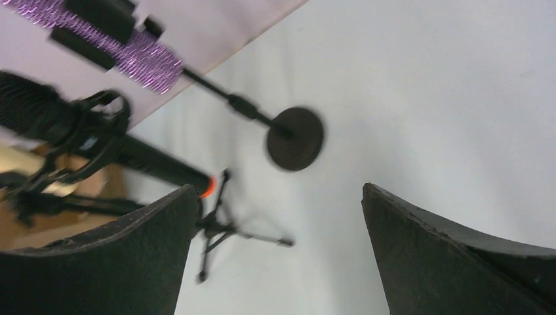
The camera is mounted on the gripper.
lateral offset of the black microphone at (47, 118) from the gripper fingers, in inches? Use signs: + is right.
-7.0

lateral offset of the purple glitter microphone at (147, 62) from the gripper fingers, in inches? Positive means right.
-4.1

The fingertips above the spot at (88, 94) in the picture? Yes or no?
no

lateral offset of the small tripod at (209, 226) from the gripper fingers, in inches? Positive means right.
-4.2

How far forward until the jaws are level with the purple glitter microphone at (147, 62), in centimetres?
11.6

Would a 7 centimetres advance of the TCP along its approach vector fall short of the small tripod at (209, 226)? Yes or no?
yes

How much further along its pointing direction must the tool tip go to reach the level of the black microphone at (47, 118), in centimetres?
7.7

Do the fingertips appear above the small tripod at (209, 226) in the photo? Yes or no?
yes

